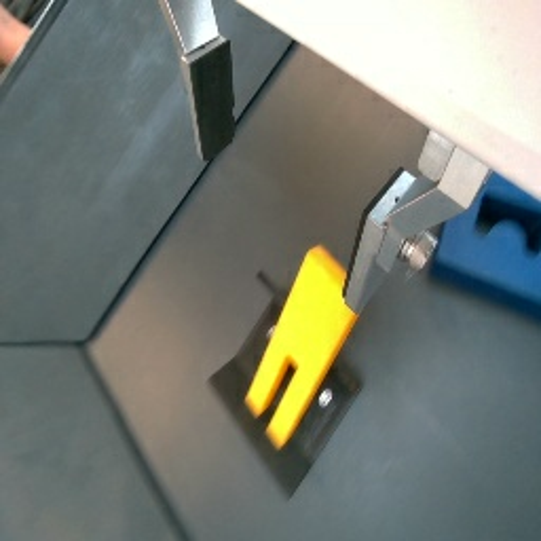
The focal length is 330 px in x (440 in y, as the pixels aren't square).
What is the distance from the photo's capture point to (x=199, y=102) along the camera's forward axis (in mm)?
145

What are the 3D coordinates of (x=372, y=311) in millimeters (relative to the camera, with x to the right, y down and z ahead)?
(115, 33, 348)

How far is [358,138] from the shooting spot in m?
0.388

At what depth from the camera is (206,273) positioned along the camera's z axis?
0.415 metres

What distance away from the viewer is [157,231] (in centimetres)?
43.8

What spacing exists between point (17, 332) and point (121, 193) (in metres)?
0.192

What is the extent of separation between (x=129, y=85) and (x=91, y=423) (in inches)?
12.26

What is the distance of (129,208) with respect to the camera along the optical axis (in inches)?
16.66

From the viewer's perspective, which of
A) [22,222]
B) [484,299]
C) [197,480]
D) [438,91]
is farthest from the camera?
[22,222]

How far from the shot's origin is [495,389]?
303 millimetres

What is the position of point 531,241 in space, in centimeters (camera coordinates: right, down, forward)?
(24.8, -2.0, 30.3)

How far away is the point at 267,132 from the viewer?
0.425 metres

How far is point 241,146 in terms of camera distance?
43.3 centimetres

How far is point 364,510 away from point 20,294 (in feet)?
1.460

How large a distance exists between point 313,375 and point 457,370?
14.7 cm

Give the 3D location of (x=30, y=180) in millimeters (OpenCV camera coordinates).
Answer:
(-281, -81, 393)

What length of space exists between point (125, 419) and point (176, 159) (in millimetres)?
256

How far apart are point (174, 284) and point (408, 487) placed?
312mm

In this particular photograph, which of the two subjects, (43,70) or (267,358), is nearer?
(267,358)

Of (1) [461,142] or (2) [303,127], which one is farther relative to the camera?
(2) [303,127]

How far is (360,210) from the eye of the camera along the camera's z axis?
0.372 meters

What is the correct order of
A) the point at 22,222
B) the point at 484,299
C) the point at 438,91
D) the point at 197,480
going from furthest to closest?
the point at 22,222 > the point at 197,480 > the point at 484,299 > the point at 438,91

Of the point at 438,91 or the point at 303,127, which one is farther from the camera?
the point at 303,127
